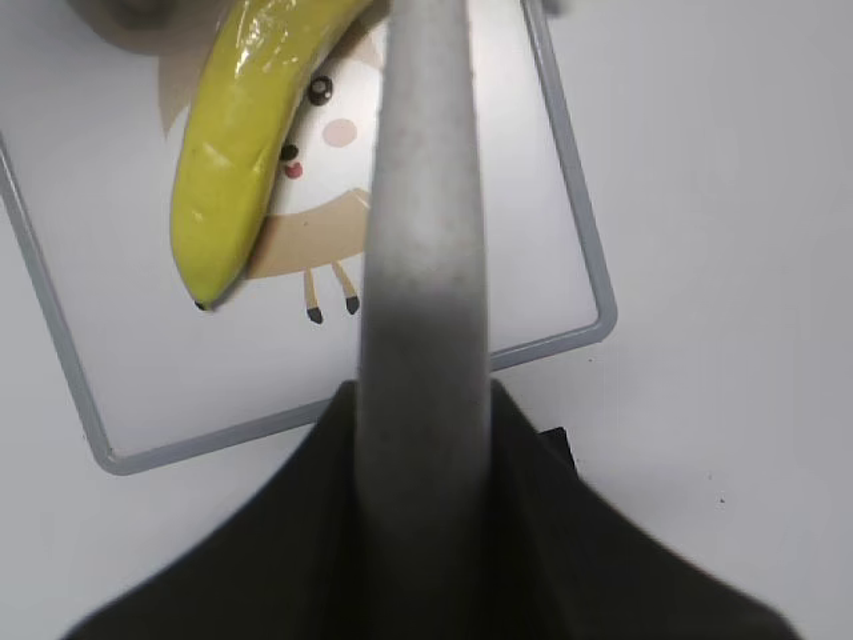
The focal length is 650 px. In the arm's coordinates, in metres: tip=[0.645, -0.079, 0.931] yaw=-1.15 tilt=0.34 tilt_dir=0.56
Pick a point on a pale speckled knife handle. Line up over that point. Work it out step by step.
Pale speckled knife handle: at (421, 436)
Spot straight below the gripper: (422, 432)
Gap right in the image ≈ 0.001 m
Gap up in the image ≈ 0.012 m
Image right, in the arm's axes = (cos(yaw), sin(yaw)) = (cos(-1.15), sin(-1.15)) = (0.408, -0.913)
Image up, in the arm's axes = (-sin(yaw), cos(yaw)) = (0.913, 0.408)
Move = gap right × image right + gap up × image up = 0.001 × (0.408, -0.913) + 0.012 × (0.913, 0.408) = (0.011, 0.004) m
New position = tip + move = (0.645, -0.079) + (0.011, 0.004) = (0.656, -0.075) m
Length of the move = √(0.011² + 0.004²) = 0.012 m
Lined up before moving (within 0.02 m)? 0.012 < 0.02, so yes
